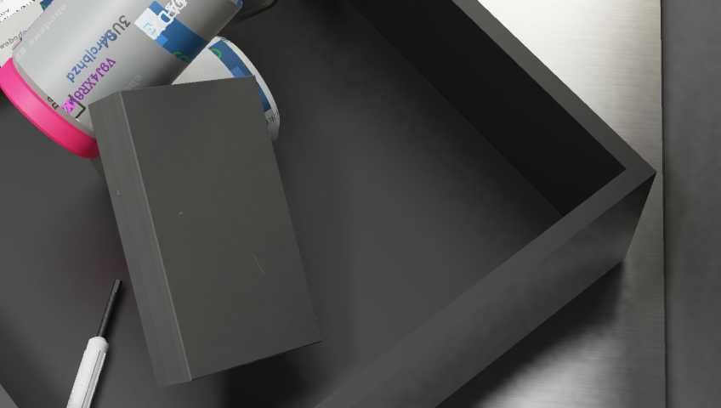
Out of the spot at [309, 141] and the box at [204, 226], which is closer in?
box at [204, 226]
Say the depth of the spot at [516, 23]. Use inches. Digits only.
42.7
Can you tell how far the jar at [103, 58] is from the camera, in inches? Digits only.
33.8
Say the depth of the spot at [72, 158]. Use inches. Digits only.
40.4
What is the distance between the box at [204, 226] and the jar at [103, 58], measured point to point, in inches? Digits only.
4.6
